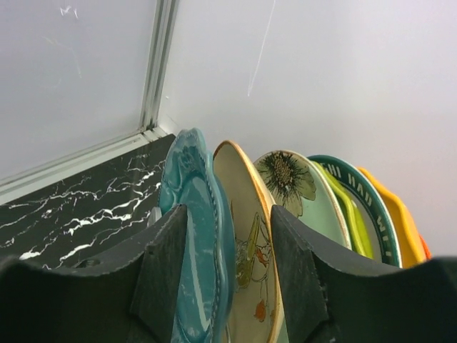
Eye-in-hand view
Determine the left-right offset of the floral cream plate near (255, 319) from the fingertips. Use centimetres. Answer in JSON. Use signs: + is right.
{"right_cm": 2.1}
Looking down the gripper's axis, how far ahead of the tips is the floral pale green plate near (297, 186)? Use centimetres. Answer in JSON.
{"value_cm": 7.1}
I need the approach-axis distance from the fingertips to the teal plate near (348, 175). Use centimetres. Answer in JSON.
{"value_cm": 7.6}
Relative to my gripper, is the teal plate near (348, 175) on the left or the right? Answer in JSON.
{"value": "right"}
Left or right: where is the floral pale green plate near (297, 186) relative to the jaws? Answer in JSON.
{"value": "right"}
